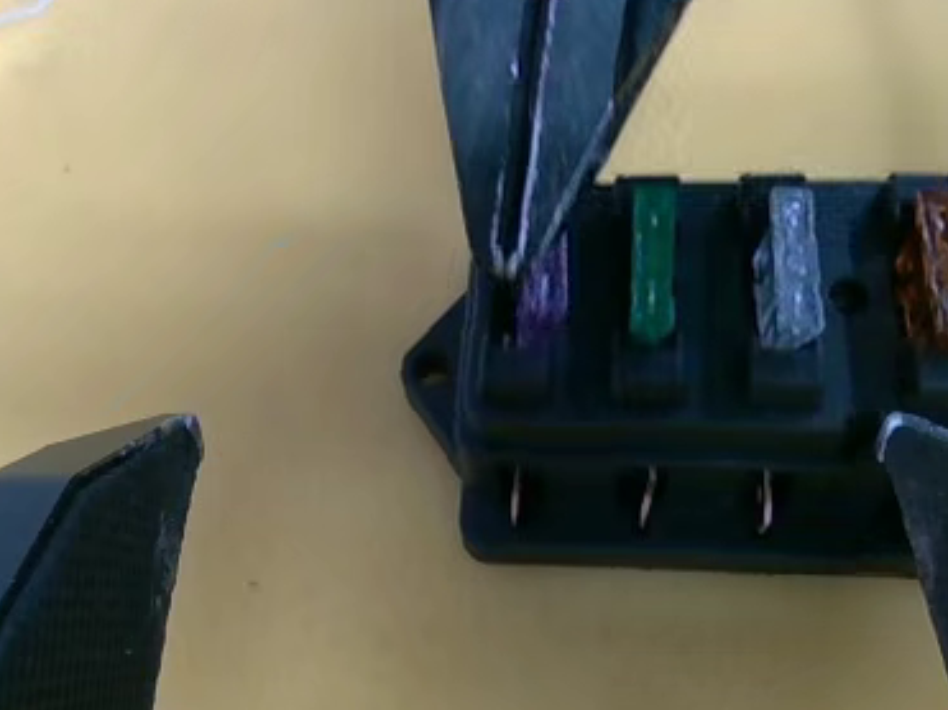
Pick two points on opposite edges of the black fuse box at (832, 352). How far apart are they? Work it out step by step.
Actual size ≈ 4.7 cm
Edge pixels: (830, 184), (835, 569)
Size in the image = √((835 − 830)² + (569 − 184)²) = 385 px
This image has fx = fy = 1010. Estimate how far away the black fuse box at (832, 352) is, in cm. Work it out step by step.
Distance = focal length × actual size ÷ size in the image = 1010 × 4.7 ÷ 385 = 12.3 cm
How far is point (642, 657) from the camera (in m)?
0.125
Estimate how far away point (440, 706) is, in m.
0.124
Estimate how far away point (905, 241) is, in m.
0.115
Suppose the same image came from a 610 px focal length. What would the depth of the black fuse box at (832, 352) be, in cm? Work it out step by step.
Distance = focal length × actual size ÷ size in the image = 610 × 4.7 ÷ 385 = 7.4 cm
